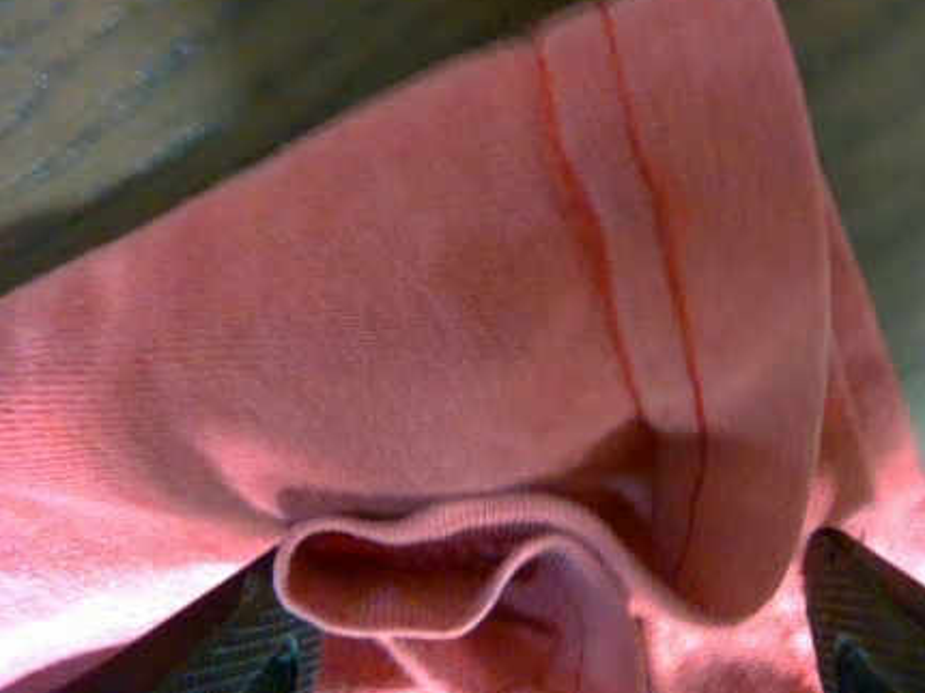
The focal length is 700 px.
To center the red cloth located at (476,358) on the tool axis, the gripper moves 9mm to the left and 36mm up.
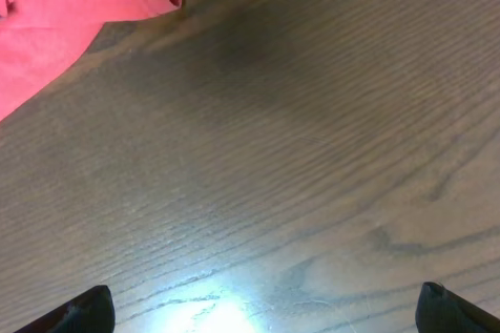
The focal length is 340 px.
To center the red cloth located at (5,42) on the tool axis, the gripper moves 175mm to the left and 66mm up.
